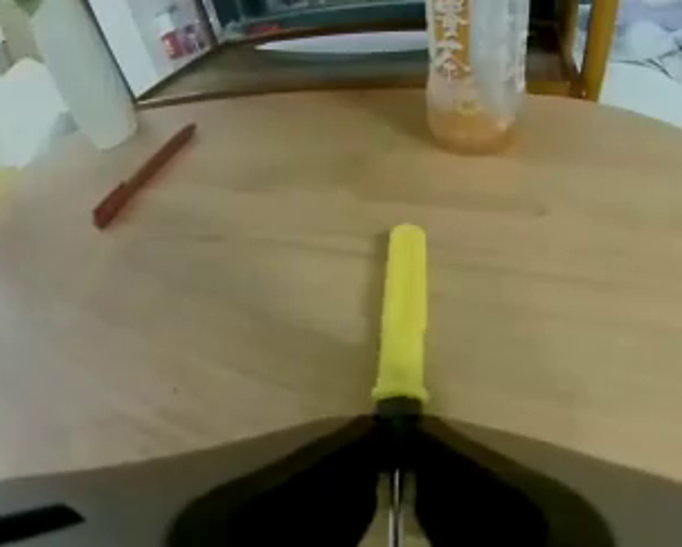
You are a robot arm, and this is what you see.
Looking through the camera, the yellow-handled screwdriver at (401, 318) is about 5 inches away.
Point (640, 455) is at a depth of 3 inches.
The 3D distance between the yellow-handled screwdriver at (401, 318) and point (174, 415) comes to 4 inches.
